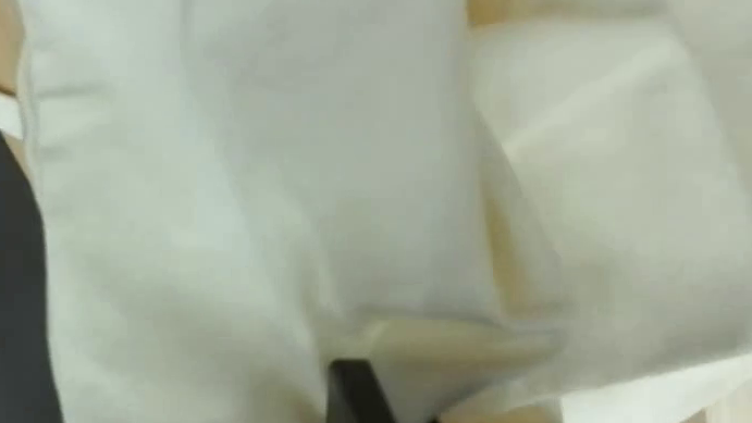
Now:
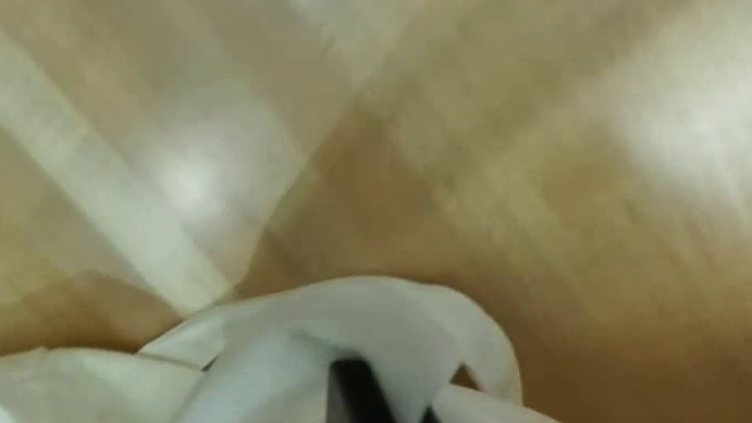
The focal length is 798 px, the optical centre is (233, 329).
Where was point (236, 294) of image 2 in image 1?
out of view
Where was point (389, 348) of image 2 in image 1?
moved
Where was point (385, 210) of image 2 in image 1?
out of view
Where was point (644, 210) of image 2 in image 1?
out of view
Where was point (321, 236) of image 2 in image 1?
out of view
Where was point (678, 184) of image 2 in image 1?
out of view
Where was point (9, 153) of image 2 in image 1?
out of view
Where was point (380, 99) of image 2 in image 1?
out of view
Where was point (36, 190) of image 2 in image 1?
out of view
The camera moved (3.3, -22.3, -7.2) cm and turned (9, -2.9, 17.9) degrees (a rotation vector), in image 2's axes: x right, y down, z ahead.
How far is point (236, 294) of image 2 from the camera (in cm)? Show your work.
Same point in image 1: out of view, so can't triangulate
Depth ≈ 29.5 cm
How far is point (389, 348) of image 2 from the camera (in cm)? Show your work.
Same point in image 1: it moved, so can't triangulate
Depth ≈ 16.1 cm
